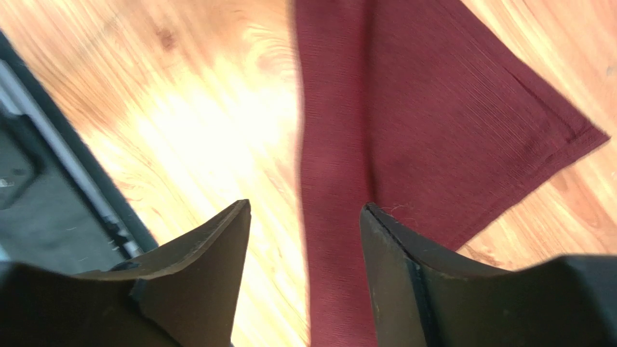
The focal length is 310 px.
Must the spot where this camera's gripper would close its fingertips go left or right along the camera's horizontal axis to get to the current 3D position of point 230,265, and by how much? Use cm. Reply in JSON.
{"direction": "left", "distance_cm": 2.7}

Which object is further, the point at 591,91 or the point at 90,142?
the point at 90,142

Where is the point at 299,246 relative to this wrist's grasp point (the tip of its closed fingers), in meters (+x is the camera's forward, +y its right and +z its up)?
(0.079, -0.003, -0.038)

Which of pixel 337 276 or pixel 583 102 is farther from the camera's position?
pixel 337 276

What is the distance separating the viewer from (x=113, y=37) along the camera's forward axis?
23.3cm

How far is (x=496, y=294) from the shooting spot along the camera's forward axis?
0.046 metres

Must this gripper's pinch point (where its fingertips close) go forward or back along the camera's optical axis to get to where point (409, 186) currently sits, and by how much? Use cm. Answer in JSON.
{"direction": "forward", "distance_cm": 5.2}

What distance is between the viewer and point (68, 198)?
0.271 m

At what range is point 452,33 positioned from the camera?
18.0 cm

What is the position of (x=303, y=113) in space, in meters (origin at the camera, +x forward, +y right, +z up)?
(0.209, 0.000, 0.040)

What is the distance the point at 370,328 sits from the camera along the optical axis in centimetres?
22.7

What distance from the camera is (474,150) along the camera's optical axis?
18.8cm

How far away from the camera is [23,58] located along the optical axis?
25.7 centimetres

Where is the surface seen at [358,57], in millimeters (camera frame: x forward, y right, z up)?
(194, 34, 72)

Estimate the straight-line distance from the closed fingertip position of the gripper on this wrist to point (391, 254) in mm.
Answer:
63

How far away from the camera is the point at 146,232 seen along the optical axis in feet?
0.860

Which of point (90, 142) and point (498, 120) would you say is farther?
point (90, 142)

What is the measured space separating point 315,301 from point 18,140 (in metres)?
0.287

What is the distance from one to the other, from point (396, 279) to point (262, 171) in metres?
0.151

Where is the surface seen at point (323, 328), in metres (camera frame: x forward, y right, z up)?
(0.236, 0.014, -0.119)

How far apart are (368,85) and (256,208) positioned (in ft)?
0.384

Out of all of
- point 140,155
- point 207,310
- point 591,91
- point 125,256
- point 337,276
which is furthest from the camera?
point 125,256

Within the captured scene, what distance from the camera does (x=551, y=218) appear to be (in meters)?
0.185

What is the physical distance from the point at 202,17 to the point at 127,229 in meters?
0.189

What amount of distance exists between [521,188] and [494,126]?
0.134 ft

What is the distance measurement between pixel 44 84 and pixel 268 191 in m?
0.212

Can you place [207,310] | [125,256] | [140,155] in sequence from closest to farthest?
1. [207,310]
2. [140,155]
3. [125,256]
